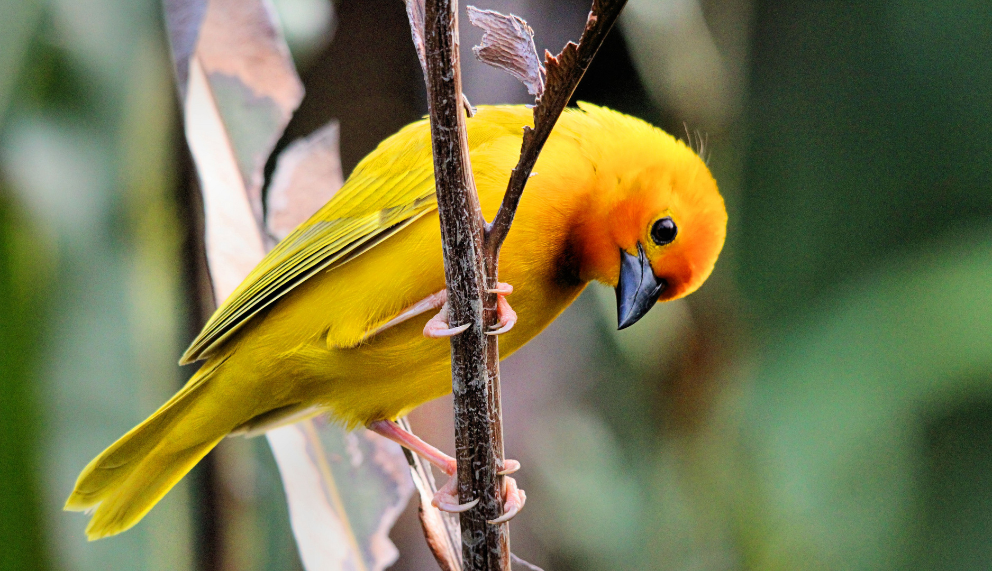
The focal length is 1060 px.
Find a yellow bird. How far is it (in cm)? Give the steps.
Location: (393, 277)
Endpoints: (65, 505), (690, 153)
Size in pixels = sqrt((690 - 65)**2 + (505 - 153)**2) = 717 px
Physical size ~ 13.6 cm
Depth = focal length * physical size / size in pixels = 1060 * 13.6 / 717 = 20.1 cm
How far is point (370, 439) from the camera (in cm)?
22.7
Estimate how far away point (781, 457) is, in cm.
27.2
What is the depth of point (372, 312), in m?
0.194
